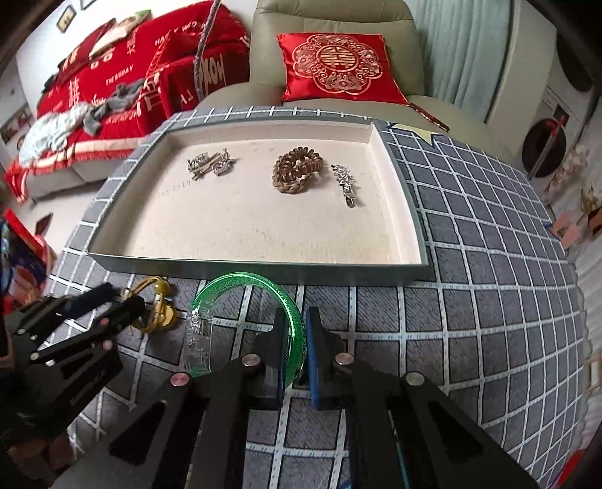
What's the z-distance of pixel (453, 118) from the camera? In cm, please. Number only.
51.9
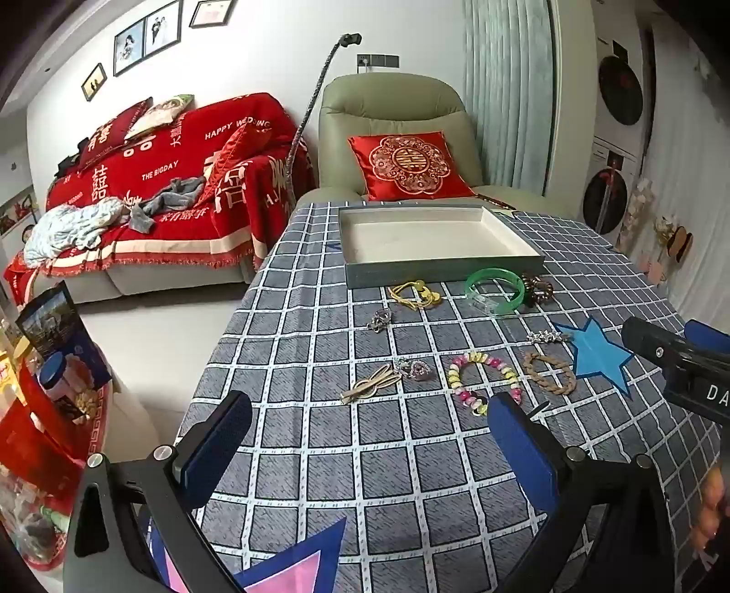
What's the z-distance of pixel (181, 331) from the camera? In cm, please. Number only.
108.2
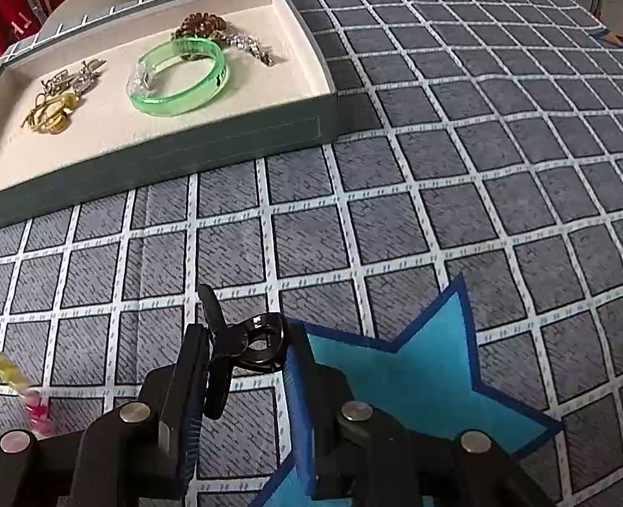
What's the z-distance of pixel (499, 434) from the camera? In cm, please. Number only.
14.2
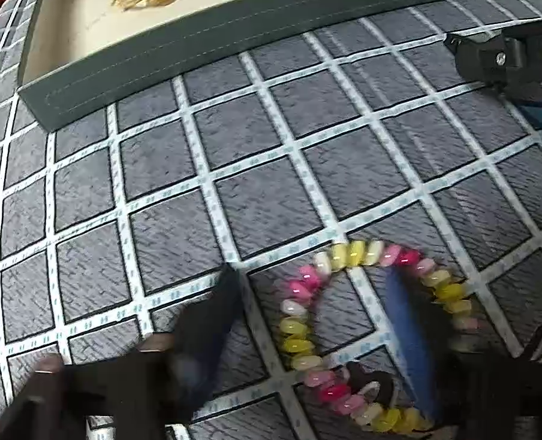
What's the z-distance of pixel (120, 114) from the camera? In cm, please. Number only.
17.9
